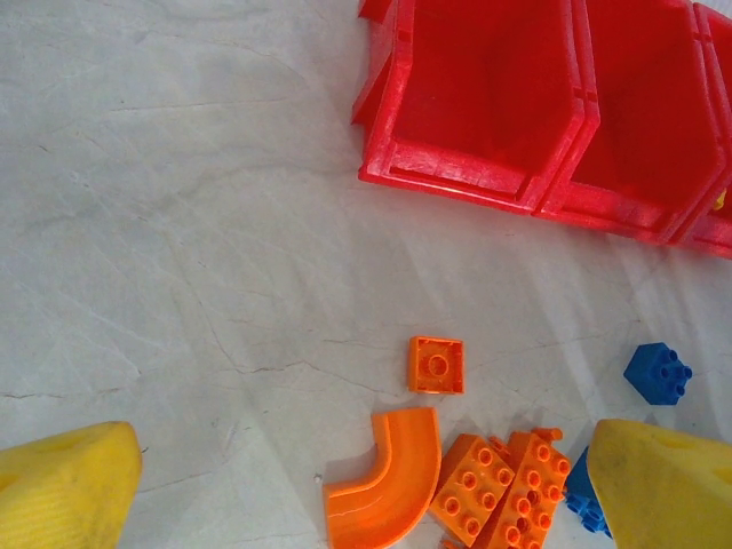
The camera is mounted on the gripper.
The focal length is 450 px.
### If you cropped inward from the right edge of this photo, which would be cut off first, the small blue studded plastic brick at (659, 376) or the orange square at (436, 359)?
The small blue studded plastic brick

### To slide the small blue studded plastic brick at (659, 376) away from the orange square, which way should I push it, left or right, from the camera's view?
Right

